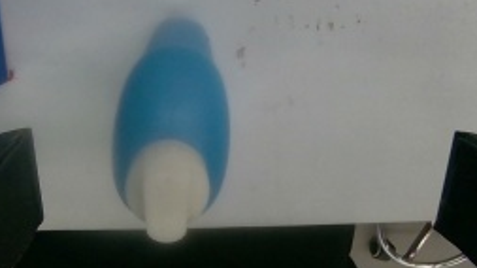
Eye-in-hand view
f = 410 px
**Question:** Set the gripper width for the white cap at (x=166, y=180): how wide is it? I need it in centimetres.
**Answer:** 3.2cm.

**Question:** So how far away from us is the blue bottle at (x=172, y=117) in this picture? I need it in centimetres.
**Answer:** 17.2cm.

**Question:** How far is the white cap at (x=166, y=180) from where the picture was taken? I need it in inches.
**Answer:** 6.1in.

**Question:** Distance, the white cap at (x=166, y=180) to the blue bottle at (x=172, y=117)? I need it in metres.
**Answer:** 0.029m.

